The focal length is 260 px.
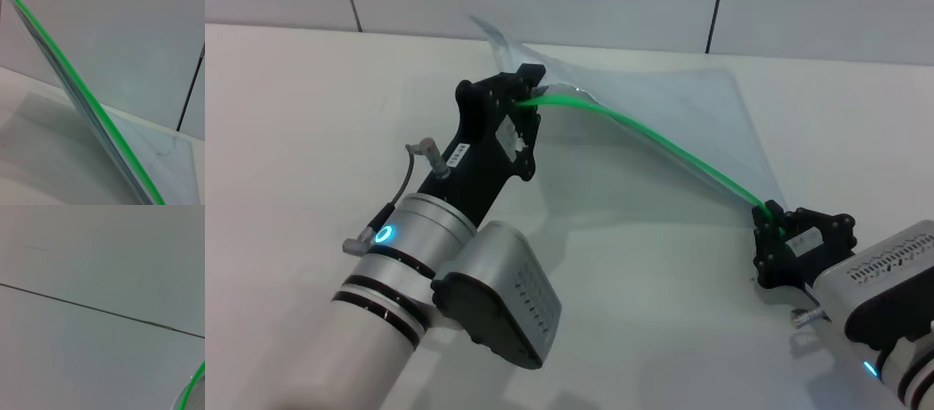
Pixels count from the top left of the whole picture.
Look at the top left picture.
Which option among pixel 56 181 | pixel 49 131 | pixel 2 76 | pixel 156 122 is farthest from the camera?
pixel 2 76

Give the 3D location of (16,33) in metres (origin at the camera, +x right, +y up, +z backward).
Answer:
(-0.177, 0.140, -0.539)

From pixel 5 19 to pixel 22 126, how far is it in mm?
295

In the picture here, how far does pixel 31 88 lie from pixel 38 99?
0.055 metres

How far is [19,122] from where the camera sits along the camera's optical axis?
35.7cm

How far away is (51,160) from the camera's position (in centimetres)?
28.8

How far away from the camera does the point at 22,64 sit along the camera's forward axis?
1.818 ft

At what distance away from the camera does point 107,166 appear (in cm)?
29.4

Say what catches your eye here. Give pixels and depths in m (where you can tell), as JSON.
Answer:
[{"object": "bag", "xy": [161, 149], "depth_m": 0.354}, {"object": "zipper", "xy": [94, 103]}]

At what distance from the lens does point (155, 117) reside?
0.430m

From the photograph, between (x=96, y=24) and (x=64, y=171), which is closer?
(x=64, y=171)

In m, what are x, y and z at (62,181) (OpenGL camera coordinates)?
(-0.040, -0.078, -0.258)

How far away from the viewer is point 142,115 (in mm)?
441

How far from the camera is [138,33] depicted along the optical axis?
0.405 m

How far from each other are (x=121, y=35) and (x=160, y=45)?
68mm

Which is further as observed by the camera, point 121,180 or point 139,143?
point 139,143

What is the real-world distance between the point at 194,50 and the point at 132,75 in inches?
4.15

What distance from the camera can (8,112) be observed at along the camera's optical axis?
37.8cm
